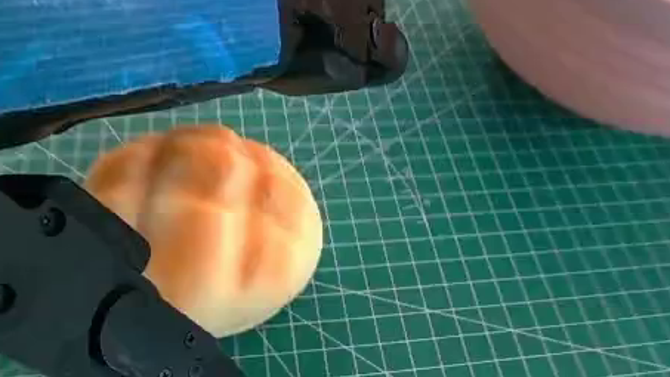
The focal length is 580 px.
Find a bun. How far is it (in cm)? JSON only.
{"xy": [210, 223], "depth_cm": 15.0}
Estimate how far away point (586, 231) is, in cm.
22.9
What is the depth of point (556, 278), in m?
0.215
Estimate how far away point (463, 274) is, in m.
0.213
